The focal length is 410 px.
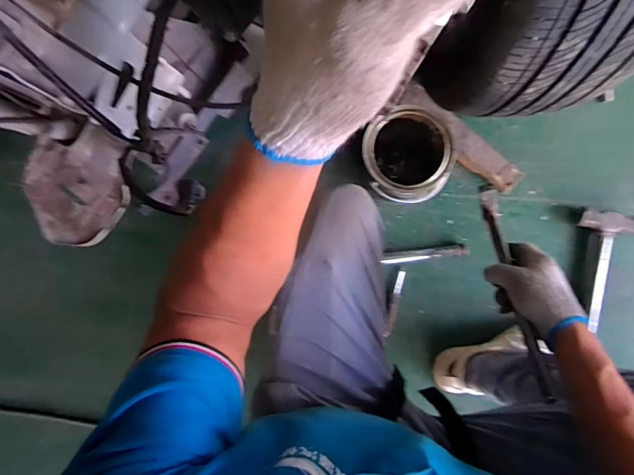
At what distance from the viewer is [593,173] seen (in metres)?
0.902

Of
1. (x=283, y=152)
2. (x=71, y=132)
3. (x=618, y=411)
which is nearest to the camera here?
(x=283, y=152)

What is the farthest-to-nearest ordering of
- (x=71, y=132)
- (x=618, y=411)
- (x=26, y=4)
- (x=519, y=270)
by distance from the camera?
(x=71, y=132), (x=519, y=270), (x=618, y=411), (x=26, y=4)

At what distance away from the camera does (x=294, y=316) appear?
565 mm

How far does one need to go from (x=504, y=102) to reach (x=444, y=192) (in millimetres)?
333

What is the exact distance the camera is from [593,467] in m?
0.414

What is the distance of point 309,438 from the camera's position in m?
0.328

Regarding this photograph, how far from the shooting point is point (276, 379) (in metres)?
0.556

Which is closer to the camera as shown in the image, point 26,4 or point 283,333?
point 26,4

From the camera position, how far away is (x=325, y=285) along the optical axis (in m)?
0.560

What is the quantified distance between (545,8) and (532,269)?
28.4 centimetres

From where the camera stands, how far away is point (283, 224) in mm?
267

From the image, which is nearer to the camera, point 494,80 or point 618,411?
point 618,411

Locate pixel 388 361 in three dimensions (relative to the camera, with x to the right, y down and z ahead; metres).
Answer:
(0.146, 0.253, 0.827)

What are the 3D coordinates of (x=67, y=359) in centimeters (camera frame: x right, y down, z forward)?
(-60.3, 29.4, 97.9)

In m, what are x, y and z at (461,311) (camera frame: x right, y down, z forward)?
(0.306, 0.157, 0.858)

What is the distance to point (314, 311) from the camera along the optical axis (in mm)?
557

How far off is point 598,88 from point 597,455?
1.417 ft

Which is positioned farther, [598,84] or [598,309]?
[598,309]

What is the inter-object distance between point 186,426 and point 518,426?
0.440 meters

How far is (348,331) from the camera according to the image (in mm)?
555

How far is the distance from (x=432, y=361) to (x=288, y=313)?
427mm

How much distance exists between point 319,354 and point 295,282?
0.106m
